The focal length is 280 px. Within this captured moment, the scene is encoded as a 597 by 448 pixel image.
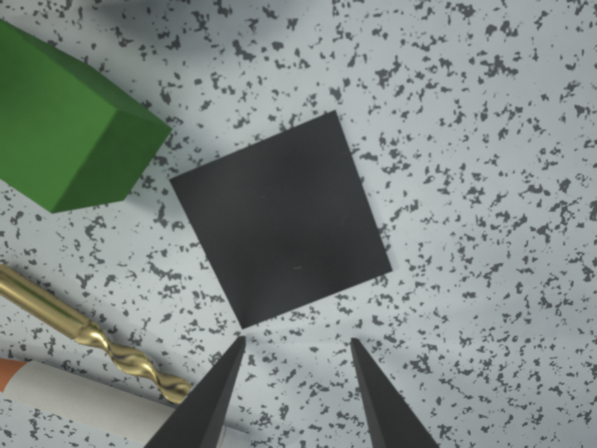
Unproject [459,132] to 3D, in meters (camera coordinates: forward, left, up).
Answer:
(0.112, -0.065, 0.037)

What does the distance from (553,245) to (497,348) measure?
5.3cm

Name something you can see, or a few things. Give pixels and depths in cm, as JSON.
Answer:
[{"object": "marker", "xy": [93, 402], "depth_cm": 11.7}, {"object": "tile", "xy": [284, 221], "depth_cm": 11.5}, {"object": "cube", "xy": [68, 128], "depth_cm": 7.5}]

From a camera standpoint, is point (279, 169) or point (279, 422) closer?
point (279, 169)

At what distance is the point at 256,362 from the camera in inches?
5.07

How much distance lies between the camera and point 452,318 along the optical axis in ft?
0.419

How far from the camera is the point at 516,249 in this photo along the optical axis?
0.122 m

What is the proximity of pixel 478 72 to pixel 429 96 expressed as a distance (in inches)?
0.81

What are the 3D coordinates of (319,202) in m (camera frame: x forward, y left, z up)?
(0.114, -0.009, 0.009)

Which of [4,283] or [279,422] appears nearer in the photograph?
[4,283]

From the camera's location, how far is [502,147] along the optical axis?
114mm

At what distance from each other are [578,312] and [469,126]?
101 mm

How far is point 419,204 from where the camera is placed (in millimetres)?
117

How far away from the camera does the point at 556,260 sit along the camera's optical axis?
0.406 ft

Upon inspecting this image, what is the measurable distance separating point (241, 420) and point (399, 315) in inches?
3.55

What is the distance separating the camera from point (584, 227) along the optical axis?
121 millimetres

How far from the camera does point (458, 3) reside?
0.104 m
